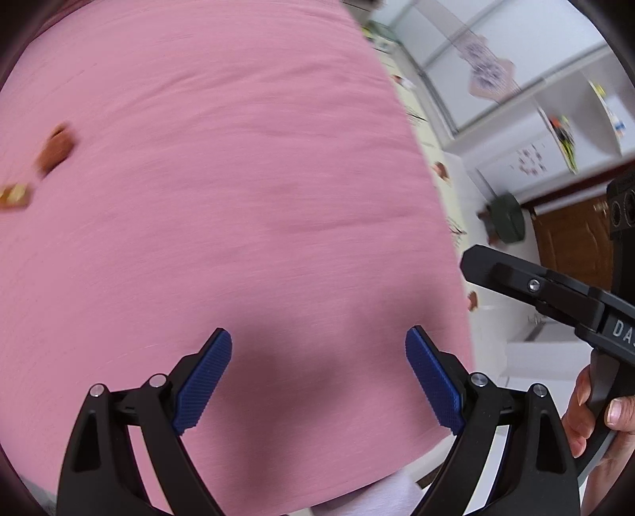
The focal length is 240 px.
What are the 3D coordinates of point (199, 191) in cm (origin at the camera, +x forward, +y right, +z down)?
(24.4, -13.5, -8.4)

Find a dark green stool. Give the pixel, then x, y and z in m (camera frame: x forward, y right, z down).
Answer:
(506, 218), at (1.103, 1.102, -0.273)

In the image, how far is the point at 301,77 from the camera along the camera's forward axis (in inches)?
12.79

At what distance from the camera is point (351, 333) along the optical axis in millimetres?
281

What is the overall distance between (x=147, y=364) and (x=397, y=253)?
34.1 centimetres

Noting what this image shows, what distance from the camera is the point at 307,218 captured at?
0.286 meters

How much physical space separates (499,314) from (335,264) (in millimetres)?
1578

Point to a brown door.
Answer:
[572, 242]

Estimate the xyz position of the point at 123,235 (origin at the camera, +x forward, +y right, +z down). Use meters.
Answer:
(0.205, -0.215, -0.033)

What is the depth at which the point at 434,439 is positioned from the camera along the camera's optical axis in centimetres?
30.0

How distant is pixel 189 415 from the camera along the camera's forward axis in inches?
2.62

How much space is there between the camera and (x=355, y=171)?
1.071 feet

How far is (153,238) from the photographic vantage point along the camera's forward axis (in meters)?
0.218

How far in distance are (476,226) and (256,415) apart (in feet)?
5.016

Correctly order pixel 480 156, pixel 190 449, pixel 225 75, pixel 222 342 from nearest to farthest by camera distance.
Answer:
pixel 222 342 → pixel 190 449 → pixel 225 75 → pixel 480 156

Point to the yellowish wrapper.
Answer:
(15,195)

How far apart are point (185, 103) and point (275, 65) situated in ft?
0.565

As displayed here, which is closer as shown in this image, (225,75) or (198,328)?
(198,328)

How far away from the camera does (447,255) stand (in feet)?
1.237

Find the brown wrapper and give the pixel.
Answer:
(55, 149)

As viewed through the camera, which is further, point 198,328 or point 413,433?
point 413,433
